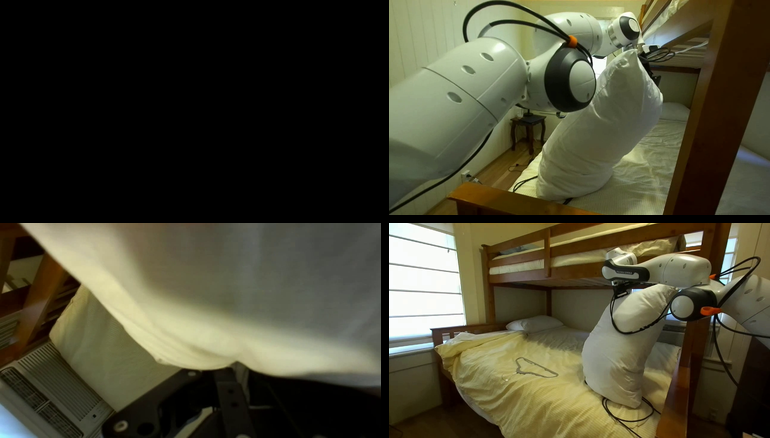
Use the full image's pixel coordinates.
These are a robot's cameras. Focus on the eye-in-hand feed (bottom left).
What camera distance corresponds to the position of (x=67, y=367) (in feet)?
3.47

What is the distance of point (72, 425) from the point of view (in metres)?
0.99

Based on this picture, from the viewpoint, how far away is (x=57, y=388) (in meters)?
1.01

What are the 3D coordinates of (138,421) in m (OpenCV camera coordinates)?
(-0.021, 0.035, 0.086)

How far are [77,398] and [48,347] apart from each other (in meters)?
0.28

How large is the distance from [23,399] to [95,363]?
13.94 inches

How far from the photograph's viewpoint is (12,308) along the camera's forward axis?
71.7 centimetres

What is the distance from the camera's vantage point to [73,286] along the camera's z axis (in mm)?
741

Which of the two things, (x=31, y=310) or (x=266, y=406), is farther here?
(x=31, y=310)

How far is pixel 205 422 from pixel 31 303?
32.91 inches

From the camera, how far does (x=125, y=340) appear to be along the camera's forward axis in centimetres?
74.0

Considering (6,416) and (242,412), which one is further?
(6,416)

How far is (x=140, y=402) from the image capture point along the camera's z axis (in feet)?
0.32

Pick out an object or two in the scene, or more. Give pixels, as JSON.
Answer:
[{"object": "pillow", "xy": [208, 312]}]

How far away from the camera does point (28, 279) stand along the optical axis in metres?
0.70

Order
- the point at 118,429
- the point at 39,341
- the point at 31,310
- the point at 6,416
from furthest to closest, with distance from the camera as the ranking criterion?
1. the point at 39,341
2. the point at 6,416
3. the point at 31,310
4. the point at 118,429

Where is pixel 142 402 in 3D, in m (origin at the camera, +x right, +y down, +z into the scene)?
(-0.022, 0.031, 0.097)

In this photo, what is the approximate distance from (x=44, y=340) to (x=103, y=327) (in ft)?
1.53
